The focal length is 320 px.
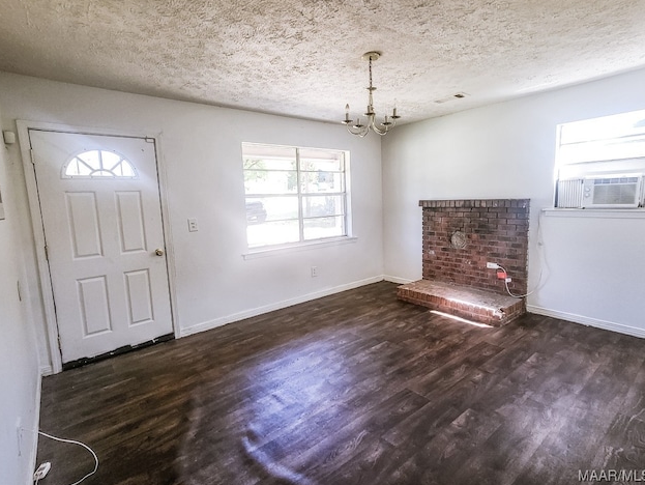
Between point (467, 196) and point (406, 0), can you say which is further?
point (467, 196)

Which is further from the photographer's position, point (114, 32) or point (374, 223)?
point (374, 223)

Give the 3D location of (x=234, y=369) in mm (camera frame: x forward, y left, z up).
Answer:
(2687, 748, -1077)

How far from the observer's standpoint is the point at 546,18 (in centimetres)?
191

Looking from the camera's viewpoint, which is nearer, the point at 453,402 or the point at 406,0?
the point at 406,0

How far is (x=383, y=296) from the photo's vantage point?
14.6 ft

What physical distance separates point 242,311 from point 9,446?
99.5 inches

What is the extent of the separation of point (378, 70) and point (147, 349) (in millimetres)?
3351

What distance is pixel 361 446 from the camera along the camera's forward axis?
1813 millimetres

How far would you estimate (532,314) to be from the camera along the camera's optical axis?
364 centimetres

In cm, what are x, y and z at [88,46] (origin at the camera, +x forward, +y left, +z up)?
(205, 152, 127)

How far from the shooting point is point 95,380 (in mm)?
2592

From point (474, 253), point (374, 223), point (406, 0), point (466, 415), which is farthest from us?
point (374, 223)

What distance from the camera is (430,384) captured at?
236 cm

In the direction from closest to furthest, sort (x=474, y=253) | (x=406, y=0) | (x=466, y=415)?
(x=406, y=0)
(x=466, y=415)
(x=474, y=253)

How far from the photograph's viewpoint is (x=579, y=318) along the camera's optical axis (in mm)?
3351

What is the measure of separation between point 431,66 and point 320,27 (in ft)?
3.71

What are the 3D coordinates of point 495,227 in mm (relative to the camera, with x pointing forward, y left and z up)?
(3841, -2097, 181)

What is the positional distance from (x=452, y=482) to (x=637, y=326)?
2765mm

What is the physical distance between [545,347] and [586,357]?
29 cm

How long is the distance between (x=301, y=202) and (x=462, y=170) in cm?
217

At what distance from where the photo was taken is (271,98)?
329 cm

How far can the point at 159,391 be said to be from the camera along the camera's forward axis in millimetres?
2411
